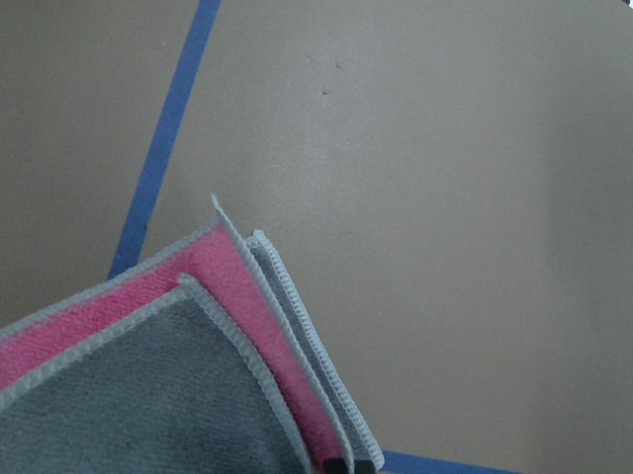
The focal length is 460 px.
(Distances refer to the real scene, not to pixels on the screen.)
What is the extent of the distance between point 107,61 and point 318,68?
11.3cm

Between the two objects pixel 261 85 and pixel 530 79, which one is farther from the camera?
pixel 530 79

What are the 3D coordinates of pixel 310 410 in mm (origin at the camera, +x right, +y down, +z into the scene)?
(-3, 72, 194)

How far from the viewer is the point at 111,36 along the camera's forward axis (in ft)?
0.736

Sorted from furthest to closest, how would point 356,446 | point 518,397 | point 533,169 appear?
point 533,169, point 518,397, point 356,446

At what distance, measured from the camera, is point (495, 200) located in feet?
0.974

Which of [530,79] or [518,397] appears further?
[530,79]

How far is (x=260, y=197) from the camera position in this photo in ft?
0.779

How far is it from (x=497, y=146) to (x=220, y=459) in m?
0.251

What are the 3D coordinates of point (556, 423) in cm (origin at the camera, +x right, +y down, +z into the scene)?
(14.7, 11.3, 28.1)

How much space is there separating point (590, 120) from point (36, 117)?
0.365 m

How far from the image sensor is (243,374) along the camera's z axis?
194 millimetres

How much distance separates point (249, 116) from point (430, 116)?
0.387 ft

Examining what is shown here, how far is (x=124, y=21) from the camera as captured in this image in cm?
22.8

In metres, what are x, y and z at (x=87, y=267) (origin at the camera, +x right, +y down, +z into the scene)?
(-0.100, 0.012, 0.201)

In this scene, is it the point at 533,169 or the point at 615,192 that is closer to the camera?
the point at 533,169

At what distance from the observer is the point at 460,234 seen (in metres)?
0.281

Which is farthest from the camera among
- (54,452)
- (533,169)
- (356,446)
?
(533,169)

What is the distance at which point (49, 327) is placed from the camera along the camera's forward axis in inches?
7.08

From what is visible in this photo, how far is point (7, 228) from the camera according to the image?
19.2 centimetres

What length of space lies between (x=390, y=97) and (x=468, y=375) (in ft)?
0.564

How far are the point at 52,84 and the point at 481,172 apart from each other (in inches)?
9.65

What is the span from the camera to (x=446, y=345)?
0.262 metres
